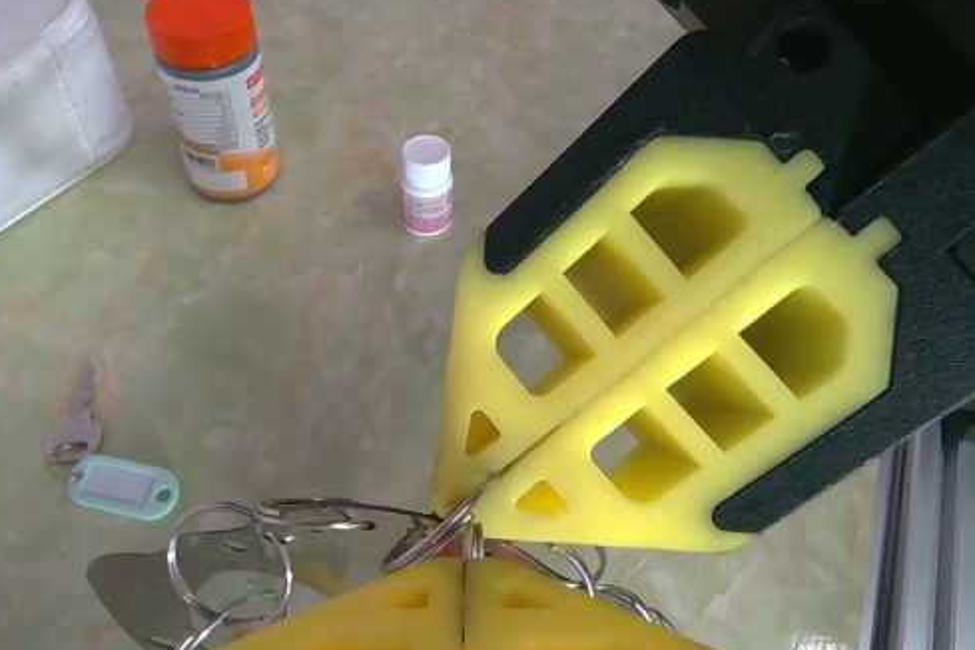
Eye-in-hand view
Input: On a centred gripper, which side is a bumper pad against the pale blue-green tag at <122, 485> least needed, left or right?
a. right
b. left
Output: a
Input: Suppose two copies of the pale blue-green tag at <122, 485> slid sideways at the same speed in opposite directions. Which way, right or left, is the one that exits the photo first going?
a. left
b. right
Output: a
